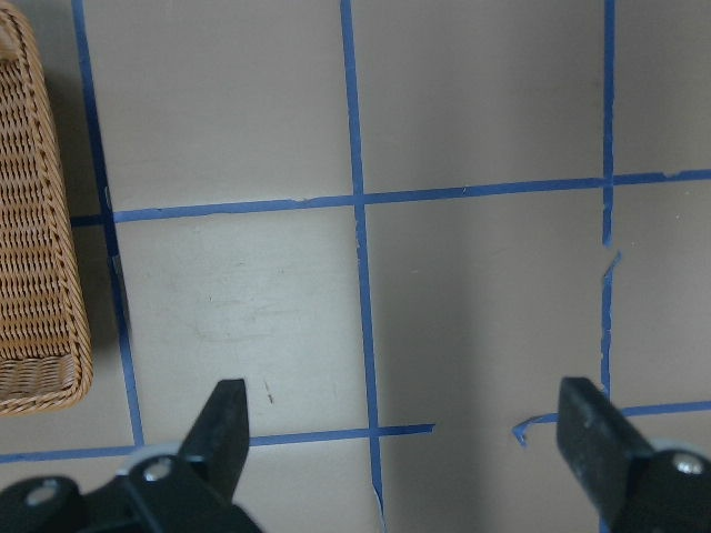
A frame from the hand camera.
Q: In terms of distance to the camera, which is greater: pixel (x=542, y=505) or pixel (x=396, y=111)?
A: Pixel (x=542, y=505)
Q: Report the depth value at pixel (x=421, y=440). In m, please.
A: Approximately 0.536 metres
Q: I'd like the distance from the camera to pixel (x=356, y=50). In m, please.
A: Approximately 0.468 metres
